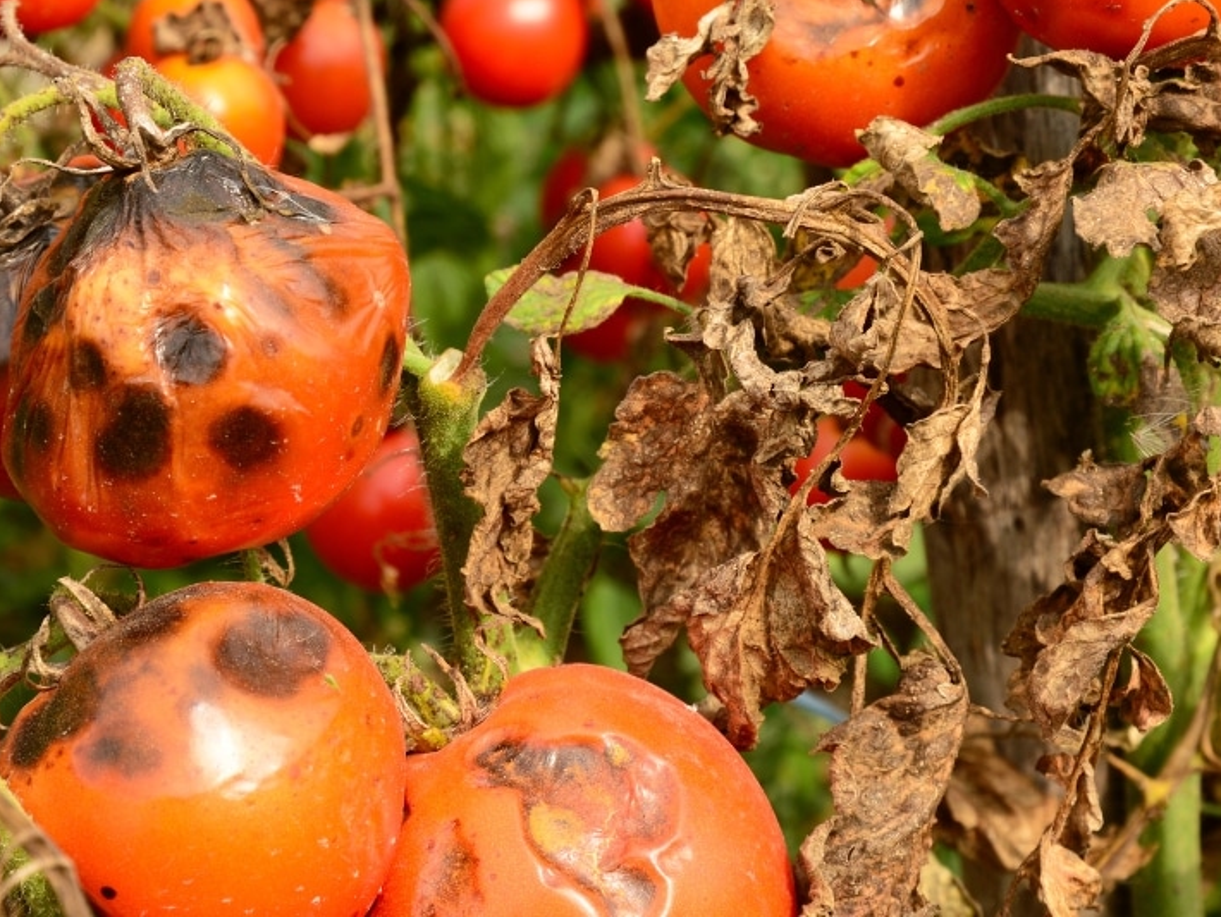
Could you tell me the width of the rotting tomato at (202, 362) (mm)? Answer in JSON. -> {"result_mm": 70}
